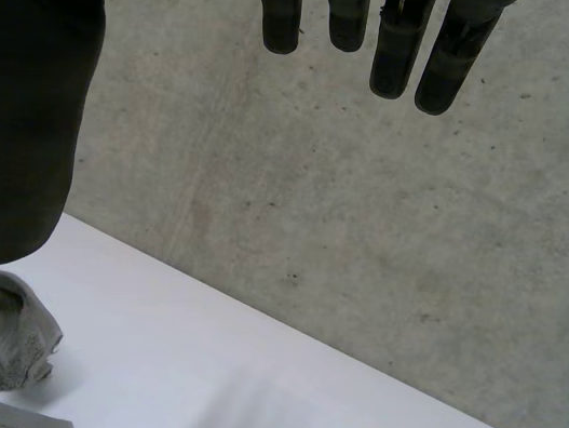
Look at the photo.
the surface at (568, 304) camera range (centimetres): 60.3
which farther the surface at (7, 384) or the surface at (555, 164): surface at (555, 164)
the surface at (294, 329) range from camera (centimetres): 68.1
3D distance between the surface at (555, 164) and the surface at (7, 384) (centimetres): 68.2
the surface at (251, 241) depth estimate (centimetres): 68.3
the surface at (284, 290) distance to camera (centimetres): 68.2
